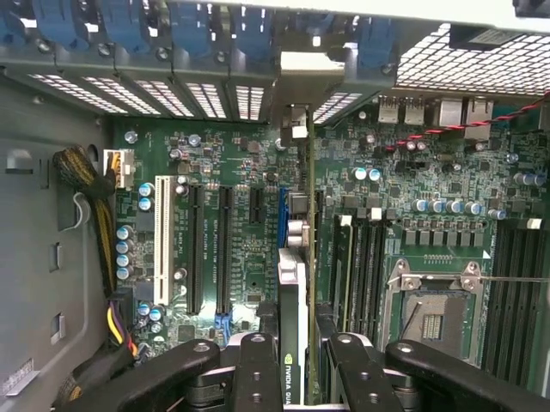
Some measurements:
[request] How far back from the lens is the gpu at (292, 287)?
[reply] approx. 135 mm
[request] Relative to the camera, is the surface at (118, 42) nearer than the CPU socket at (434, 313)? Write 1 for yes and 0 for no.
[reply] 1
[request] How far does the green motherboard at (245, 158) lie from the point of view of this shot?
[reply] approx. 234 mm
